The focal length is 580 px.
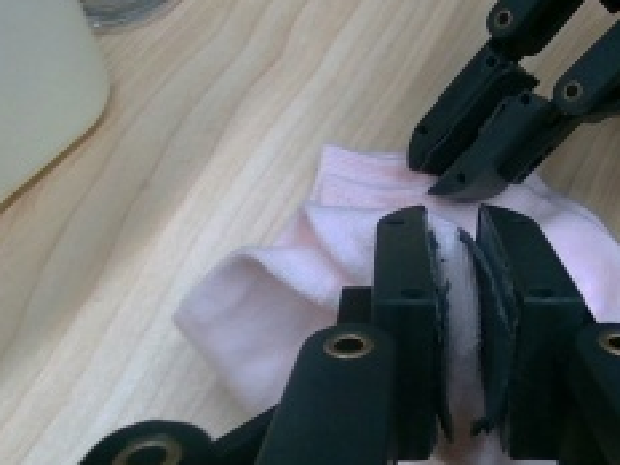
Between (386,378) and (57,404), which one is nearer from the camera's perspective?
(386,378)

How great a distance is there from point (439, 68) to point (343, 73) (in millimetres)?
37

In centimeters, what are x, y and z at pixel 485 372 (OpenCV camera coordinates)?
(2.7, 2.2, 8.7)

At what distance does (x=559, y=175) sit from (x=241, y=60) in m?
0.124

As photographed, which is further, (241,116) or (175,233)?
(241,116)

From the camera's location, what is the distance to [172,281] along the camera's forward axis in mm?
179

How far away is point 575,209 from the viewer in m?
0.172

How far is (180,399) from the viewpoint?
16.0cm

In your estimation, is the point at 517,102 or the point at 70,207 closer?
the point at 517,102

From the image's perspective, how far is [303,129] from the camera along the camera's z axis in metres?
0.207

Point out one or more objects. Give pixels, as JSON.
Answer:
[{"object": "pink sock", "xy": [447, 303]}]

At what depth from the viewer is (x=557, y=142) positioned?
5.98 inches

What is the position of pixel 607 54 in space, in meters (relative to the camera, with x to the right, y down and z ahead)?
(0.072, -0.044, 0.134)

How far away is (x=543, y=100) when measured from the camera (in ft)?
0.472

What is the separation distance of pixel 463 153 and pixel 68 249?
12.0cm

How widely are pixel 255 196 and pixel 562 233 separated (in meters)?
0.096

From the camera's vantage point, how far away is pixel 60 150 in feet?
0.663

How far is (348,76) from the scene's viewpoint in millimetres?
220
